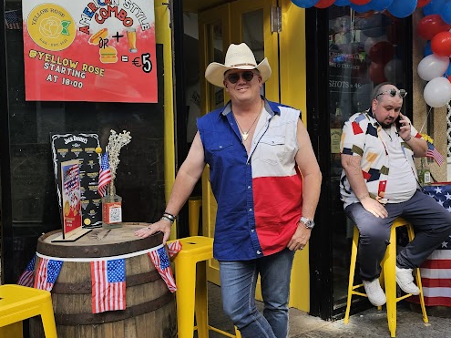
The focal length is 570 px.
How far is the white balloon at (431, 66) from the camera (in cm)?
499.2
